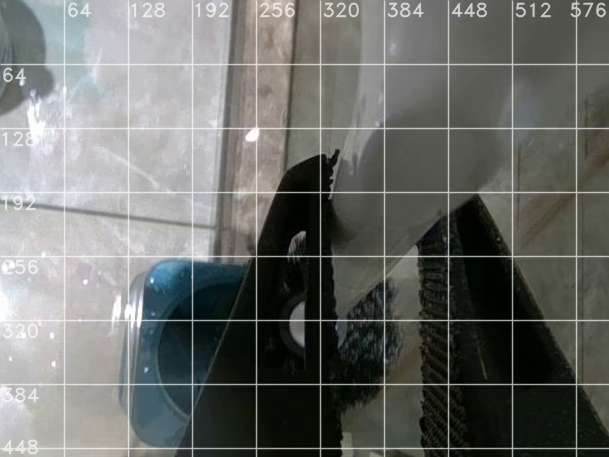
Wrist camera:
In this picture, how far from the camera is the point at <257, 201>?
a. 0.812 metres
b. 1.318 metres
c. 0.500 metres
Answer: c.
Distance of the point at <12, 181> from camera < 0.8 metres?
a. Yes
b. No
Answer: a.
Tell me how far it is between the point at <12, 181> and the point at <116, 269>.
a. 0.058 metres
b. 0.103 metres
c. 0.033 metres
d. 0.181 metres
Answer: b.
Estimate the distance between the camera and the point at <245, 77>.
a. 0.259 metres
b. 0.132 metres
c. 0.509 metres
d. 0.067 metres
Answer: c.
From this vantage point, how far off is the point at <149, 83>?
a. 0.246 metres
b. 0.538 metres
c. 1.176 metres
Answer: b.
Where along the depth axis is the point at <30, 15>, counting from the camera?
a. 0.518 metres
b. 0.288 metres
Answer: a.
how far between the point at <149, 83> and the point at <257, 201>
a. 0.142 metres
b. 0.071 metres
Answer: a.
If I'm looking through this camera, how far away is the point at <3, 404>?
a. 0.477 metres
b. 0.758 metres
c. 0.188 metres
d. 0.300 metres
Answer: a.
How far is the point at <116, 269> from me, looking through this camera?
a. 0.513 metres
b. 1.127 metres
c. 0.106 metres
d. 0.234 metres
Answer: a.
